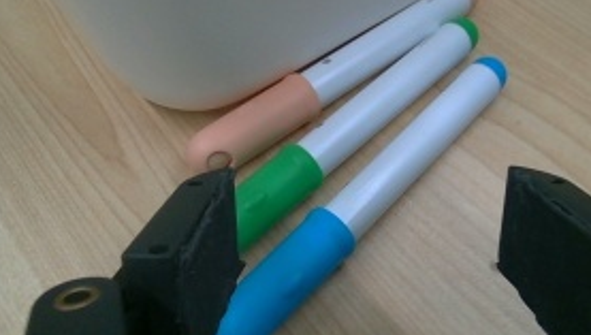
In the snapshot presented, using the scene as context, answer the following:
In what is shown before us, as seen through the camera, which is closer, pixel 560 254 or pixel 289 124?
pixel 560 254

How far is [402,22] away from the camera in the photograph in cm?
16.9

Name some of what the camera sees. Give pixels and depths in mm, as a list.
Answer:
- green marker (338, 148): 147 mm
- peach marker (306, 97): 154 mm

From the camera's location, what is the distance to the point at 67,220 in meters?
0.15

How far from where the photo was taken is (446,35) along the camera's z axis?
16.6cm

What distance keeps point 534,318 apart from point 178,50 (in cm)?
12.8

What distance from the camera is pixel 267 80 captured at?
0.504 feet

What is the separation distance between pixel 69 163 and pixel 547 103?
0.17 m

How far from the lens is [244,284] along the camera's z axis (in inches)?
4.93

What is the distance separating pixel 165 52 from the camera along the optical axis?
0.421ft

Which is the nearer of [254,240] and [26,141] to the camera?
[254,240]

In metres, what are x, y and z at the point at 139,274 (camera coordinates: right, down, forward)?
(-0.022, 0.015, 0.068)

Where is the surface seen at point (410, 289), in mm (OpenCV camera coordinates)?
(35, 37, 137)

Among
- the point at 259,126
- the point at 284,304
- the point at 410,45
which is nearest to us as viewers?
the point at 284,304

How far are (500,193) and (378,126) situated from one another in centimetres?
4.7

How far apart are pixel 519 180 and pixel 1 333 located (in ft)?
0.46

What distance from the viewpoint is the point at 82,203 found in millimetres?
152

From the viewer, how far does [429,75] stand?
16.2 cm
